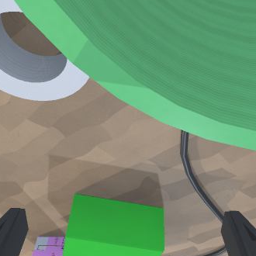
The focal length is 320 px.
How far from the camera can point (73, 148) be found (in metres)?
0.19

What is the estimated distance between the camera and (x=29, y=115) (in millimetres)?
175

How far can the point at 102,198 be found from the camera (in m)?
0.23

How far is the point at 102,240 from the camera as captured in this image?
0.703 feet

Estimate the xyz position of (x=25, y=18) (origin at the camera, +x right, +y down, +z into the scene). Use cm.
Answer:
(-4.3, -4.6, 13.1)

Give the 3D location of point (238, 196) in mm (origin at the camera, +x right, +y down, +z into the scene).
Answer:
(77, 47, 221)

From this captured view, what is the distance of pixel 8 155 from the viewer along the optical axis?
8.06 inches

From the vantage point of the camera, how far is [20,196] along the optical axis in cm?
24.3

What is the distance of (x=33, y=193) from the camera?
0.24 metres

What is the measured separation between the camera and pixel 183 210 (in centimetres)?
24.1

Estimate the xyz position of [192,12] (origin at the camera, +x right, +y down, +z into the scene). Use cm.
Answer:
(0.9, -1.6, 4.4)

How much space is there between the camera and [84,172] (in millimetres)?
213
